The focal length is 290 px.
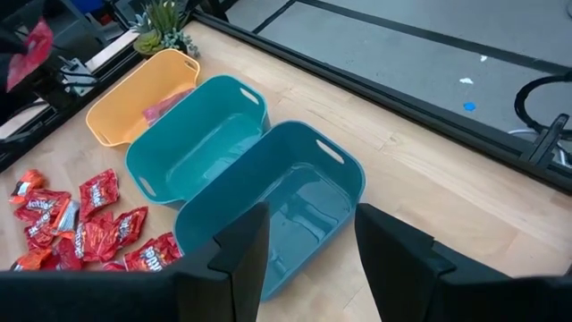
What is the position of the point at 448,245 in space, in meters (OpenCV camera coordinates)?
(0.175, 0.090, 0.313)

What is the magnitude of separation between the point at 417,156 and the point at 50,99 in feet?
2.47

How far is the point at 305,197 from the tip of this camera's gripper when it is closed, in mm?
279

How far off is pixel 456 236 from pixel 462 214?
1.10 inches

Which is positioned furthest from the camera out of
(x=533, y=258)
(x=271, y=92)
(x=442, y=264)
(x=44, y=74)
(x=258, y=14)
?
(x=258, y=14)

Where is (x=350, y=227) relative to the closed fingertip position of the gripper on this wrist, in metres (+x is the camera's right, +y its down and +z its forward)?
(0.067, 0.061, 0.245)

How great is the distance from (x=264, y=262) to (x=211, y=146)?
42.0 centimetres

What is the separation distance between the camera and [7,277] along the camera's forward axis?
0.03m

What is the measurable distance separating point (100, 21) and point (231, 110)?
9.612ft

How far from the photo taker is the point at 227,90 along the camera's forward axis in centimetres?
46.8

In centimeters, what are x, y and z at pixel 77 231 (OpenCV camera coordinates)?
(-33.4, 10.9, 45.5)

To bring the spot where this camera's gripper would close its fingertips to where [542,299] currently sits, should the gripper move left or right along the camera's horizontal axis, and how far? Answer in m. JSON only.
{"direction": "right", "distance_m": 0.023}

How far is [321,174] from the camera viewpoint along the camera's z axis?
0.40 m

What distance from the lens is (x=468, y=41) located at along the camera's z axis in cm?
154.7

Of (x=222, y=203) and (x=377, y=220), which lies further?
(x=222, y=203)

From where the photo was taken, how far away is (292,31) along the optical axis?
2069 mm

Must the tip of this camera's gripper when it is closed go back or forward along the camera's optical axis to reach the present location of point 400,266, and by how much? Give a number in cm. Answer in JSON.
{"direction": "back", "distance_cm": 3.6}

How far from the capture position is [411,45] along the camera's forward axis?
1658 millimetres

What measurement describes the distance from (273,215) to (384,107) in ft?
0.75

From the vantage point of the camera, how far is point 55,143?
63.6cm

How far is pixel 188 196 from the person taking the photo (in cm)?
44.5

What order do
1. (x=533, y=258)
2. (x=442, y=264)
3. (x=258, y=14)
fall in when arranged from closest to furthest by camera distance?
(x=442, y=264), (x=533, y=258), (x=258, y=14)

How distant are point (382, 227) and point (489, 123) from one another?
147.8 cm

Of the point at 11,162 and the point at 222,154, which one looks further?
the point at 11,162

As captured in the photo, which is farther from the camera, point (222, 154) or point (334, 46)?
point (334, 46)

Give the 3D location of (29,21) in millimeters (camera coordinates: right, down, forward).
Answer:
(-2455, -1339, 2725)

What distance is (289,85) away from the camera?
0.52 metres
